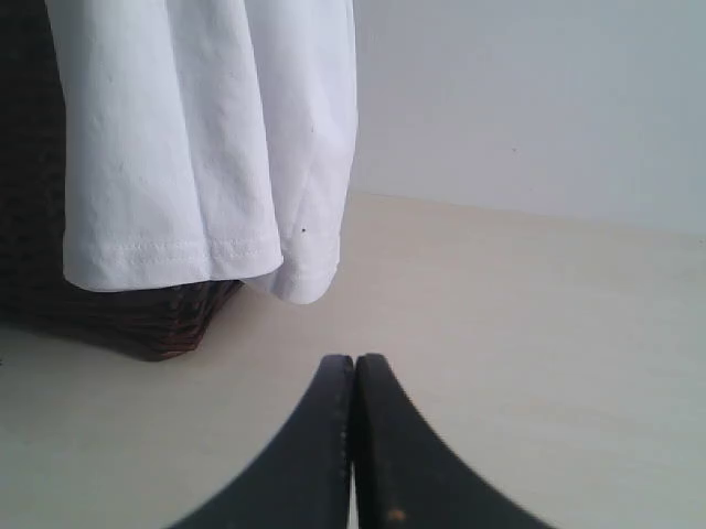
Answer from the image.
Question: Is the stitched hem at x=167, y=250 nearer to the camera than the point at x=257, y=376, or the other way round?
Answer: Of the point at x=257, y=376 and the stitched hem at x=167, y=250, the one in front from the camera's view is the stitched hem at x=167, y=250.

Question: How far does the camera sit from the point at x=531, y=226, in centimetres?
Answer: The camera is separated from the point at x=531, y=226 by 63.6 cm.

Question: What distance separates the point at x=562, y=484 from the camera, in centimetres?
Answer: The camera sees the point at x=562, y=484 at a depth of 32.9 cm.

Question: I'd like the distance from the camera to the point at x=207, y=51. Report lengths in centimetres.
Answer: From the look of it, the point at x=207, y=51 is 24.4 cm from the camera.

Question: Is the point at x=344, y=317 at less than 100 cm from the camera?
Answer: yes

